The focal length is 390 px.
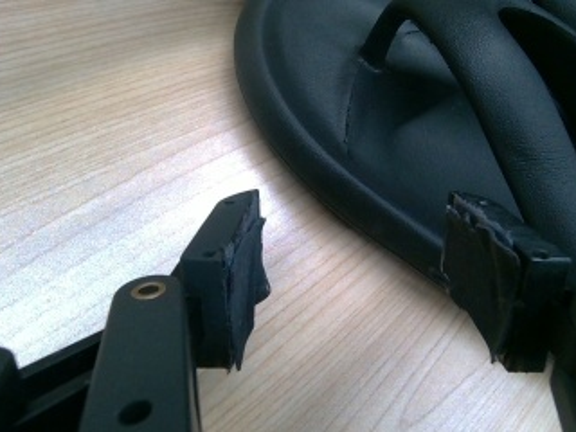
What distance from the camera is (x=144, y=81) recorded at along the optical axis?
0.154 m

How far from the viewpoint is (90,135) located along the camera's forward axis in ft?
0.462

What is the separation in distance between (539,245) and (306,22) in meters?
0.144

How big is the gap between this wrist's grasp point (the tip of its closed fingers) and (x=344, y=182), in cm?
3.8

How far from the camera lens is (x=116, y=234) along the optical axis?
132 millimetres

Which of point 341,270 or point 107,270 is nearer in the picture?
point 107,270

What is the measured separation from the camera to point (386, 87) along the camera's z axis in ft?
0.562

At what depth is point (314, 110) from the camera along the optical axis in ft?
0.507

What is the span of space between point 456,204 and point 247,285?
56mm

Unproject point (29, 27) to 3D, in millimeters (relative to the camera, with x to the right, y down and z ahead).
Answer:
(-94, -69, 149)

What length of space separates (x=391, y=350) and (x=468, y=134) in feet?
0.338

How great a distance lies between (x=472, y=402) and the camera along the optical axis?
0.478 feet

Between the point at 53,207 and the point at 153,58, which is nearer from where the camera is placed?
the point at 53,207

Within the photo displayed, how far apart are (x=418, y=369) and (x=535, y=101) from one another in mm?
101

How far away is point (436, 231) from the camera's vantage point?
5.19 inches

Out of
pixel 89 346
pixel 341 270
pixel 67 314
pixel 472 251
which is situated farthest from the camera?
pixel 341 270

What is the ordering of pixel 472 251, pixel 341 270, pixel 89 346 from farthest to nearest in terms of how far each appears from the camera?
pixel 341 270 > pixel 472 251 > pixel 89 346

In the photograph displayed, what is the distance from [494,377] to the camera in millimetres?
152

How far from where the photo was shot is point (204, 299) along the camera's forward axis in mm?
72

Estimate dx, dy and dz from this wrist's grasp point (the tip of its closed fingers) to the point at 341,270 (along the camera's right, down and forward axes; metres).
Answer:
(0.003, 0.014, 0.037)

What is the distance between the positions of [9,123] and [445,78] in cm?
17.6

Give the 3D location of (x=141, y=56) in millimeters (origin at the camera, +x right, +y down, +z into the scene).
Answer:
(-58, -63, 158)

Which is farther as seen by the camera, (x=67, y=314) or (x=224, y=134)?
(x=224, y=134)

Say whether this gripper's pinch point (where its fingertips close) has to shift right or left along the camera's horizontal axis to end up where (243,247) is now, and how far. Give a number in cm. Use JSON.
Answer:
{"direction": "left", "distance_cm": 2.7}

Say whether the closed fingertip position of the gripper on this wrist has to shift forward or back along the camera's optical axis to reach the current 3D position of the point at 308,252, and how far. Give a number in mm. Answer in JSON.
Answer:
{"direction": "forward", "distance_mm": 36}

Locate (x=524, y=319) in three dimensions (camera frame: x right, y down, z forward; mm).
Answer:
(46, 20, 72)

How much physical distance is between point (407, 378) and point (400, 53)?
142 millimetres
